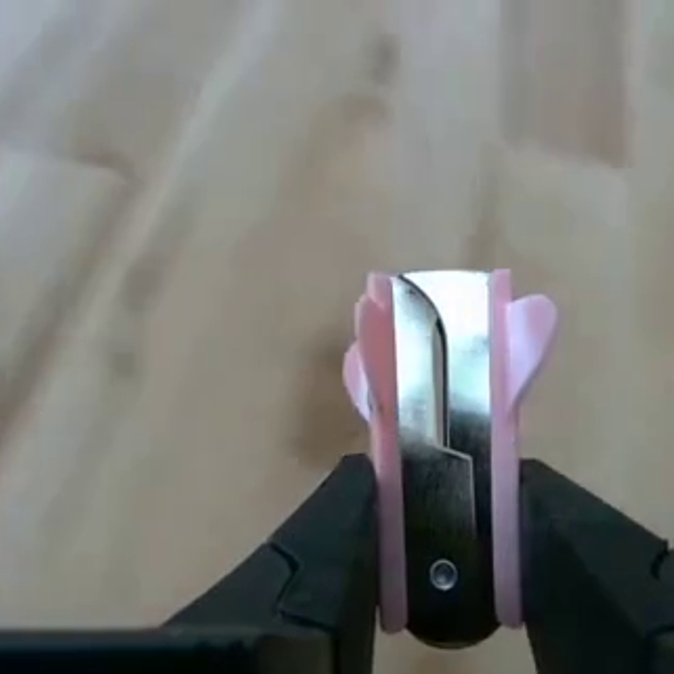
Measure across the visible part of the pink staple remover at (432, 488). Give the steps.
Physical span ≈ 5.2 cm
Edges: (416, 634), (458, 271)
Span in the image = √((458 - 416)² + (634 - 271)²) = 365 px
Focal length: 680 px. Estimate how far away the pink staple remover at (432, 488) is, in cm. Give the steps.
Depth = focal length × physical span / span in the image = 680 × 5.2 / 365 = 9.7 cm
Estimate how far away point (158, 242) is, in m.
0.172
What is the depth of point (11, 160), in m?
0.182
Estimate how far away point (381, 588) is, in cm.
9.3
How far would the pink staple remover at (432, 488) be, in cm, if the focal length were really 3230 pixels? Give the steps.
Depth = focal length × physical span / span in the image = 3230 × 5.2 / 365 = 46.0 cm
